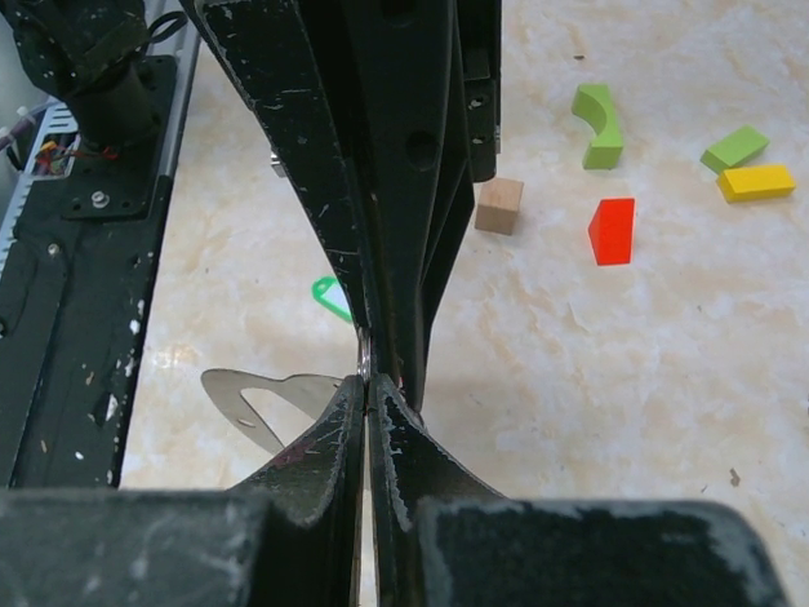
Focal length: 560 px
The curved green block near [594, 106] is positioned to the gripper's right.
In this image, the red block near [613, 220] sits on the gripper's right.
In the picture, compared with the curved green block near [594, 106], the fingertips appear lower.
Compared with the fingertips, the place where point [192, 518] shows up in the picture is lower.
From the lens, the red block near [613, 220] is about 40.7 cm away.
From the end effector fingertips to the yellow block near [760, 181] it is 43.6 cm.
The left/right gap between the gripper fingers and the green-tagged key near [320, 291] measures 4.2 cm to the left.
